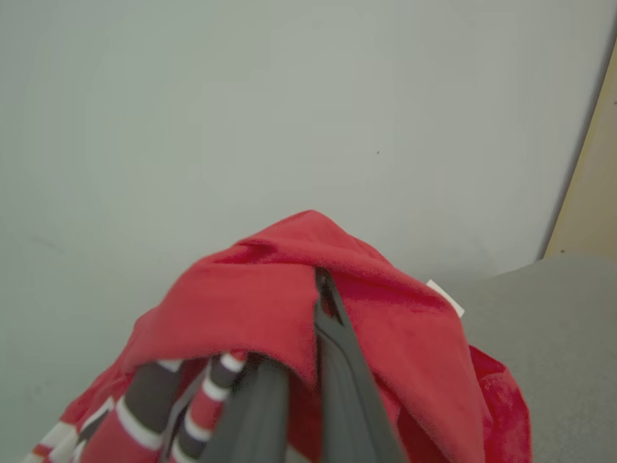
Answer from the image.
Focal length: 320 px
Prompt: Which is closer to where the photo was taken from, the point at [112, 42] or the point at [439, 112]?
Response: point at [112, 42]

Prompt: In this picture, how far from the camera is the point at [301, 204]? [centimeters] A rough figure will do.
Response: 53

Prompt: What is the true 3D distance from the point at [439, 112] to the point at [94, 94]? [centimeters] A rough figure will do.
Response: 54

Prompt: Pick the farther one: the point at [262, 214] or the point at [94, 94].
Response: point at [262, 214]

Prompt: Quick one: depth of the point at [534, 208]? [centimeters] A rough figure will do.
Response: 84

